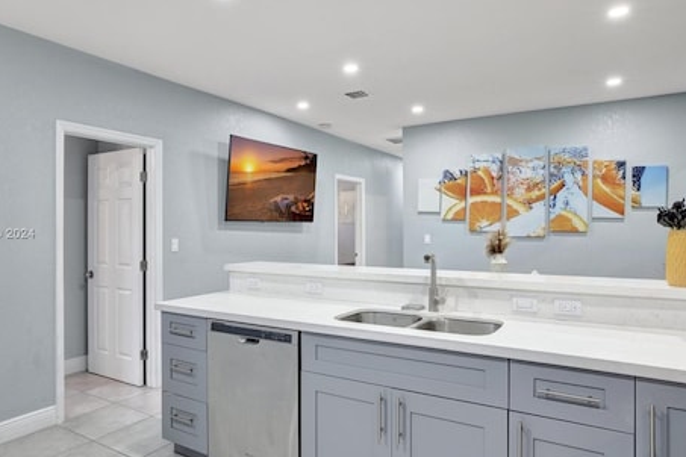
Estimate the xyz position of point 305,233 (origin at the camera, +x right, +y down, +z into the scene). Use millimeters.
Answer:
(-494, 71, 5769)

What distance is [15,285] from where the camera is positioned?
2.91 metres

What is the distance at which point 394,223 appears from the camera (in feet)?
28.0

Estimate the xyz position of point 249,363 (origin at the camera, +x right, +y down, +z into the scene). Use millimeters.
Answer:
(-495, 709, 2345)

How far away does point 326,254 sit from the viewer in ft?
20.3

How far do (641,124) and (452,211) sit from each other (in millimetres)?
2052

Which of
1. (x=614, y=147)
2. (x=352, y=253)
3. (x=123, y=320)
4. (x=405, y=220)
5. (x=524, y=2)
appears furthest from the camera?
(x=352, y=253)

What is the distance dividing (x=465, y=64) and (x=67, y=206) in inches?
148

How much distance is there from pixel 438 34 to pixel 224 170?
8.05ft

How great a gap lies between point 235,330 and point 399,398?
96cm

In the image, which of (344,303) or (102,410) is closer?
(344,303)

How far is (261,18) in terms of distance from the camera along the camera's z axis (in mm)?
2828

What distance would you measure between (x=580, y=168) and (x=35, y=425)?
17.5 ft

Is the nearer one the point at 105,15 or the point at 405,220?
the point at 105,15

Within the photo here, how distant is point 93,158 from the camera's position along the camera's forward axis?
418 centimetres

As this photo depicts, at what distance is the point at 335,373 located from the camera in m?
2.10

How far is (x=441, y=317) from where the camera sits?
233cm

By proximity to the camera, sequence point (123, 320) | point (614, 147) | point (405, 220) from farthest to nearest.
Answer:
point (405, 220) → point (614, 147) → point (123, 320)

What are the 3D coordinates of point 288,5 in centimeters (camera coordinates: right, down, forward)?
(-32, -130, 266)

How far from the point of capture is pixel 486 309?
240 cm

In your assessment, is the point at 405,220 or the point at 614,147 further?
the point at 405,220

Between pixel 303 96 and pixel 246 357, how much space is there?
115 inches

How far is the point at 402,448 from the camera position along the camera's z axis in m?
1.93
